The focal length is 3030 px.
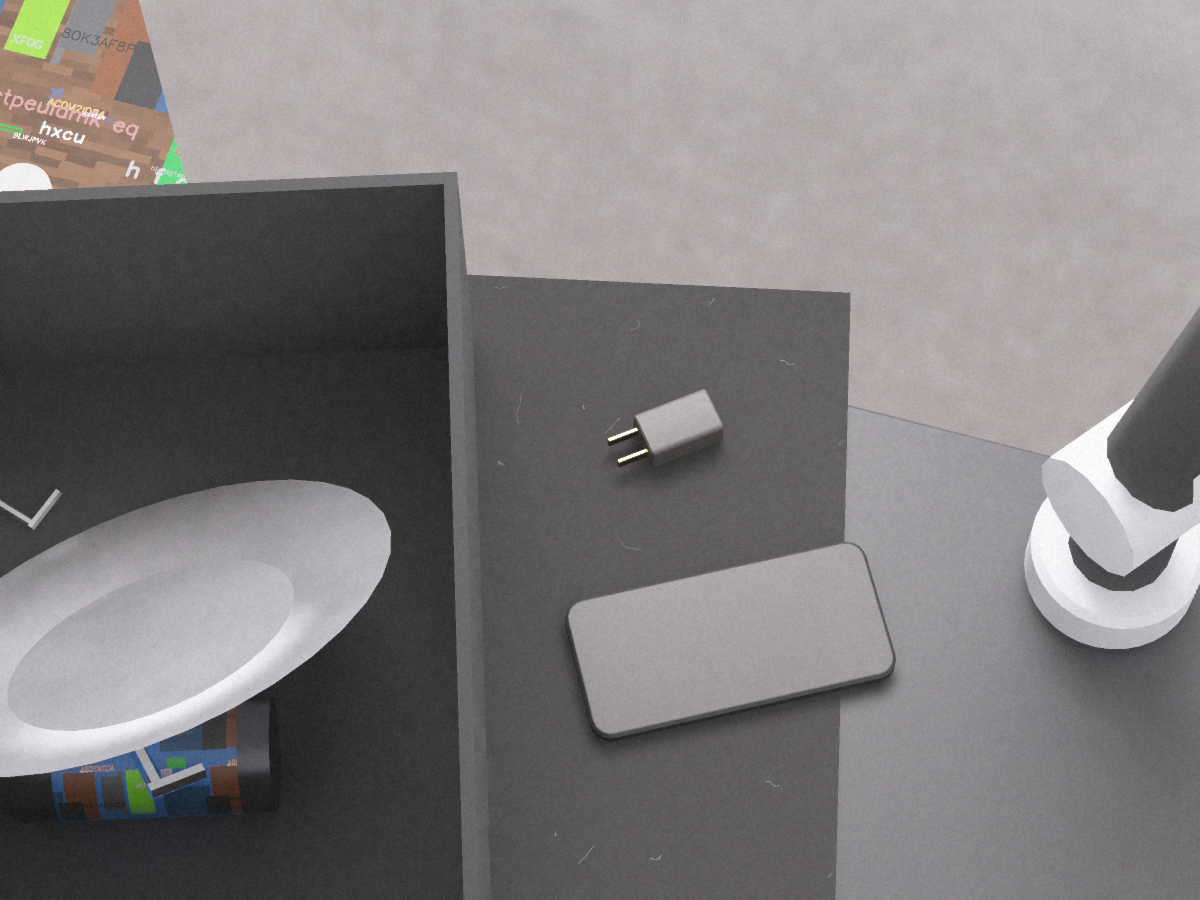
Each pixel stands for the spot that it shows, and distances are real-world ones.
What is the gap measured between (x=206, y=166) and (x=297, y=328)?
2.169 ft

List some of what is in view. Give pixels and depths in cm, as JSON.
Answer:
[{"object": "plate", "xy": [176, 615], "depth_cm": 142.7}, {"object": "phone", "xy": [729, 641], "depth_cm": 148.1}]

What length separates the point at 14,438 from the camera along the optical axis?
1.536m

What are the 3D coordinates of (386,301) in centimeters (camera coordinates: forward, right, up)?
(150.7, -10.6, 7.4)

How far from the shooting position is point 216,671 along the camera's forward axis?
4.477 ft

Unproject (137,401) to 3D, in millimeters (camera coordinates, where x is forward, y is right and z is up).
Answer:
(1544, -236, 25)

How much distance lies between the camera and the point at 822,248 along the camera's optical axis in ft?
6.617

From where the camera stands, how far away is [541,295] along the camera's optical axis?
61.88 inches

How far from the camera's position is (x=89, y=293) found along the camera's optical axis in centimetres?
148.6

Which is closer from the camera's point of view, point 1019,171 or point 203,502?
point 203,502

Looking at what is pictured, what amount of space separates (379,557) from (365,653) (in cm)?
11.2

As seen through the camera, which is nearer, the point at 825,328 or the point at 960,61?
the point at 825,328

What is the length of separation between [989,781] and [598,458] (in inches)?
10.03

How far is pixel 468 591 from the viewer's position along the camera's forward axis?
1.319 m

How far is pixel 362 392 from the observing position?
5.071 feet

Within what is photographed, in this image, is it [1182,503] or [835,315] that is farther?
[835,315]

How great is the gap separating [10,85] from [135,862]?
1325mm

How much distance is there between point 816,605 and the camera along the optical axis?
4.885ft
